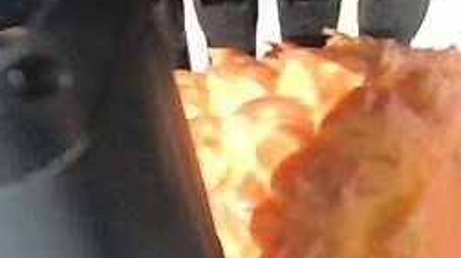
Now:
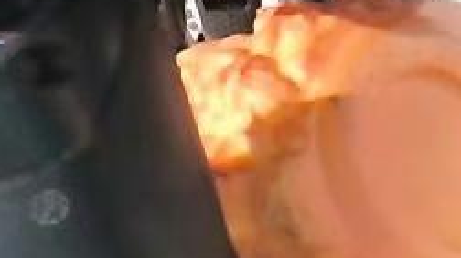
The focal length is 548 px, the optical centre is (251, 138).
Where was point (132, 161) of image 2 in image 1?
on the gripper
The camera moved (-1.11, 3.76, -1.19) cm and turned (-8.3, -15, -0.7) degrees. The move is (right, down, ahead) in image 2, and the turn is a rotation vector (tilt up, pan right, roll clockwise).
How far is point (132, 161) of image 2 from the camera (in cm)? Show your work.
Same point in image 1: it moves with the camera, so can't triangulate
Depth: about 6.3 cm
